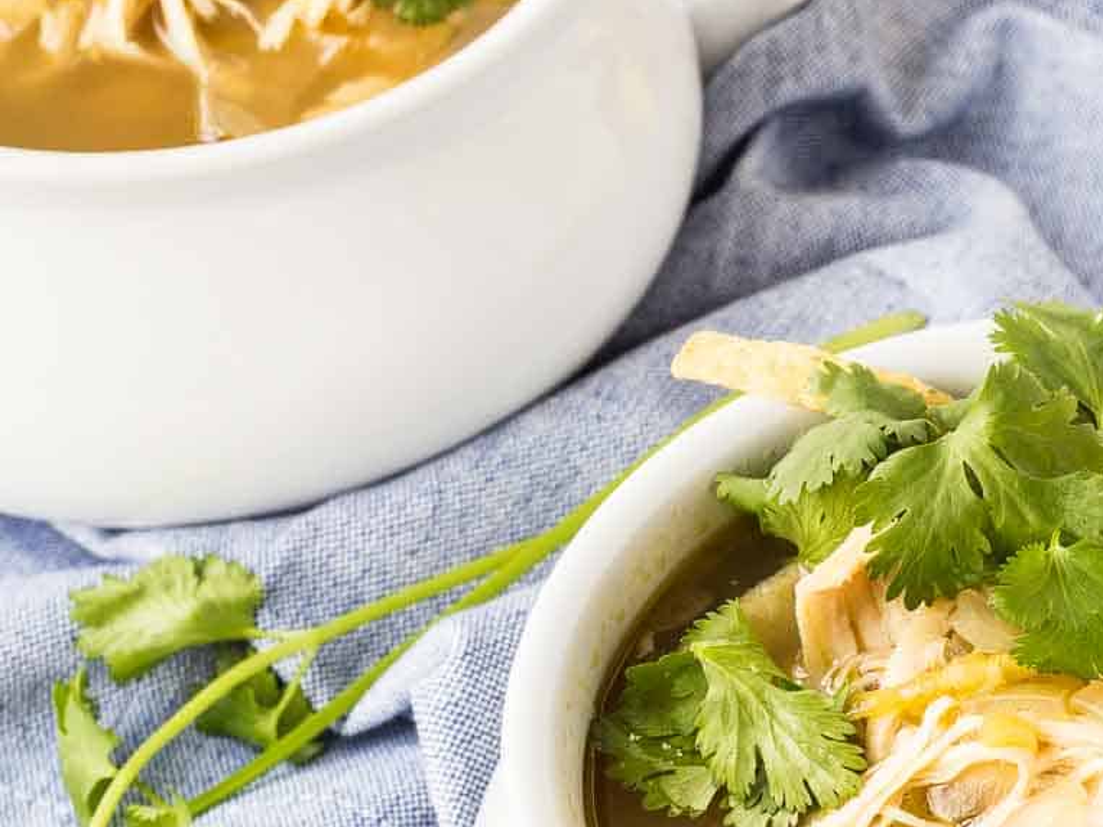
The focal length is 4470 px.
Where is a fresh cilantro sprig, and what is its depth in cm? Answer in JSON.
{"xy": [729, 735], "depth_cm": 49.2}
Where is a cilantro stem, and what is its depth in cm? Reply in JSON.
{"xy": [347, 700], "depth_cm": 59.1}
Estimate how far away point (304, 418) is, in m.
0.610
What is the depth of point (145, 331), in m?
0.594
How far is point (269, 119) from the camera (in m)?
0.604
